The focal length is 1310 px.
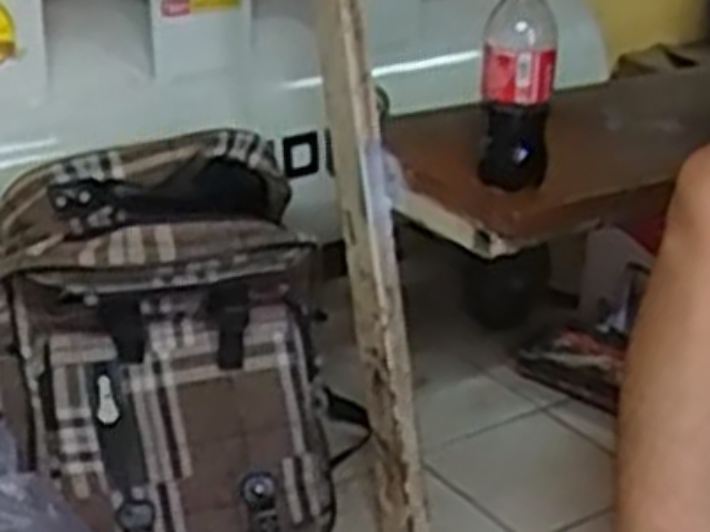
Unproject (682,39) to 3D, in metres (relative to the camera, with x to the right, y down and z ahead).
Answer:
(0.467, -0.323, 1.843)

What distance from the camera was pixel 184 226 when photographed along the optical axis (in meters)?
1.065

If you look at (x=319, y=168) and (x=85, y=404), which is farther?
(x=319, y=168)

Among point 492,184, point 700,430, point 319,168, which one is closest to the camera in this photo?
point 700,430

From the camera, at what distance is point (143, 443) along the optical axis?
119.2cm

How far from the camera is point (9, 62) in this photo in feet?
3.810

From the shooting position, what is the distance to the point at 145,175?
1151 mm

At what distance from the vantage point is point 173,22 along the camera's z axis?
49.07 inches

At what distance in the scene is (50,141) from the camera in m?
1.160

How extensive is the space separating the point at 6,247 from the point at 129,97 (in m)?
0.192

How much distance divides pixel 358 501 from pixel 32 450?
0.337 metres

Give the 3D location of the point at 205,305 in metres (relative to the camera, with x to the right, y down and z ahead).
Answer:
(-0.134, 0.036, 1.188)

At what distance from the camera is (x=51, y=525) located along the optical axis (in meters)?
1.098

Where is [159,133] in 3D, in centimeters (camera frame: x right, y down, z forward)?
(-18.7, -12.8, 127.0)

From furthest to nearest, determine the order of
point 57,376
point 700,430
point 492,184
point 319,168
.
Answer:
point 319,168 > point 57,376 > point 492,184 > point 700,430

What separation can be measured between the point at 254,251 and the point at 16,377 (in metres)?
0.263

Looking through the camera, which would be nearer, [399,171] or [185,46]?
[399,171]

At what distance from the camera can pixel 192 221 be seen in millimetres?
1071

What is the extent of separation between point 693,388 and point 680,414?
2.3 cm

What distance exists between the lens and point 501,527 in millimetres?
1339

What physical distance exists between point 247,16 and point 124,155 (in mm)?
207

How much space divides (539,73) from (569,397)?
63.0 cm
